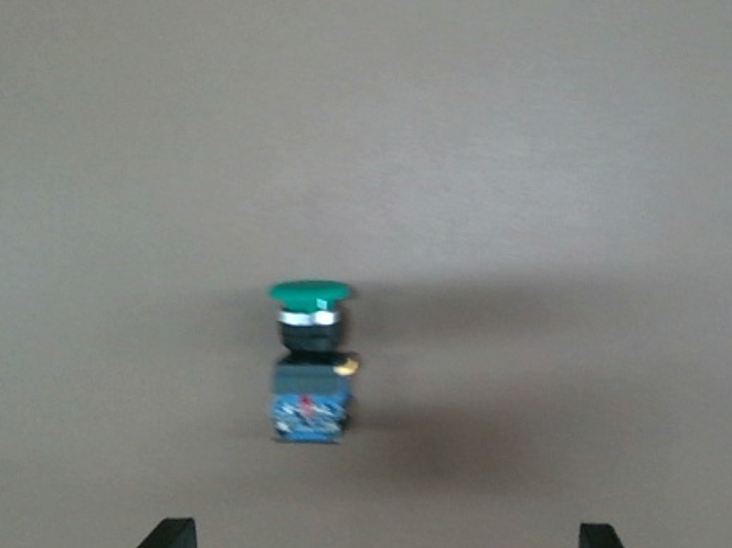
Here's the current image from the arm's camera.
Q1. how far away is the spot at pixel column 61, row 389 from the camera in this shot
A1. about 37.3cm

Q2. Give an estimate of the distance between the spot at pixel column 61, row 389 and the spot at pixel column 41, row 311.
A2. about 4.4cm

Q3. What's the depth to the spot at pixel column 450, row 222?
A3. about 33.4cm

Q4. Let me check the distance from the spot at pixel column 631, row 116 to the spot at pixel column 554, row 179.
A4. about 4.9cm

Q5. What's the range from the camera to the spot at pixel column 535, row 217?
A5. about 32.6cm

Q6. In this picture, how far from the camera is the spot at pixel column 123, row 259?
A6. about 36.3cm

